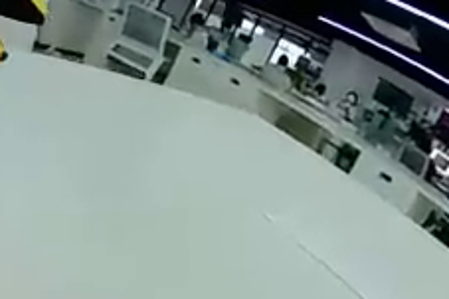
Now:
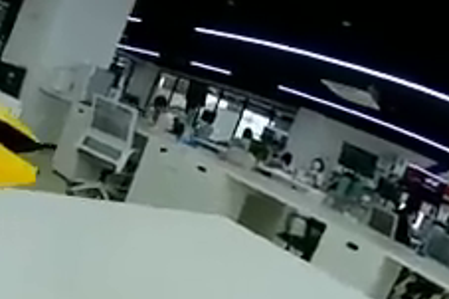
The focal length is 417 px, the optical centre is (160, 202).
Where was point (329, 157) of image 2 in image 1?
[363, 93]
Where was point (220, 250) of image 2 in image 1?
[253, 143]
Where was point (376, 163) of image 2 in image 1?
[411, 104]
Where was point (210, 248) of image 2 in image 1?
[242, 139]
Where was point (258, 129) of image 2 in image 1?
[293, 58]
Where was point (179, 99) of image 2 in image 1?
[214, 21]
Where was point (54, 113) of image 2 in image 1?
[84, 22]
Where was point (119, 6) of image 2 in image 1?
out of view
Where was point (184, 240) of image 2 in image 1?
[213, 126]
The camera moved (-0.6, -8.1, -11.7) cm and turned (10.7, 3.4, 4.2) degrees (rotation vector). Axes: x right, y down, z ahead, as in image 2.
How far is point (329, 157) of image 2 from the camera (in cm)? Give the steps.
Match in image 1: (363, 93)
Lens distortion: too large to triangulate
Estimated depth ~ 496.8 cm
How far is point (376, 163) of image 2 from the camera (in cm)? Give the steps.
Match in image 1: (411, 104)
Lens distortion: too large to triangulate
Estimated depth ~ 468.9 cm
